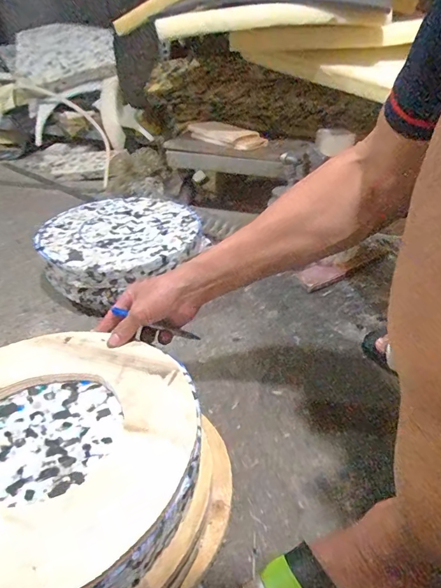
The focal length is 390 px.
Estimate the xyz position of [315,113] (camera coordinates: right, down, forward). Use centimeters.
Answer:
(25.2, -47.9, 104.3)

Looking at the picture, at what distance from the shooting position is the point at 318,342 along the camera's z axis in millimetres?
683

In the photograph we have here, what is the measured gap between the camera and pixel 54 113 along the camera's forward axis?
1455 millimetres

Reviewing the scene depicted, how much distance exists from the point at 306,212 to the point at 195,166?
71.7 centimetres

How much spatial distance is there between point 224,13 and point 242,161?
313mm

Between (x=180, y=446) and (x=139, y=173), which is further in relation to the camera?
(x=139, y=173)

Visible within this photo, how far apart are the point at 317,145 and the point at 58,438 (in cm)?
86.4

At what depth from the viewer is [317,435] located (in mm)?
532

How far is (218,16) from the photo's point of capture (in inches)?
32.59

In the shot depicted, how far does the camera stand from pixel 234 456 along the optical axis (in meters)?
0.502

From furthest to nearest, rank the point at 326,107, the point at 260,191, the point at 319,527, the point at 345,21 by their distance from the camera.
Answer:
the point at 260,191 > the point at 326,107 > the point at 345,21 > the point at 319,527

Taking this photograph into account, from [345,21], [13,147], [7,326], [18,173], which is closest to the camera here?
[7,326]

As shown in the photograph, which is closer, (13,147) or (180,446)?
(180,446)

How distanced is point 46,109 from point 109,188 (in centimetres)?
48.7

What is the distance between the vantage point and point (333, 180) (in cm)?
37.7

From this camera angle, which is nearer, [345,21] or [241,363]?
[241,363]

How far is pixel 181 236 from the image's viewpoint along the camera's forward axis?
757 millimetres

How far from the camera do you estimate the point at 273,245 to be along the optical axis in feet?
1.357

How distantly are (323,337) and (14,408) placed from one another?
0.487 metres

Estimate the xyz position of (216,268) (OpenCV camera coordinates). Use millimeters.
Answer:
(-5, -29, 441)

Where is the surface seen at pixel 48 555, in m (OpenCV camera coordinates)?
(-0.125, 0.190, 0.286)

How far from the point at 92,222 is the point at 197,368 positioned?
0.390m

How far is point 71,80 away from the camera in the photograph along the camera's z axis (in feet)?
4.741
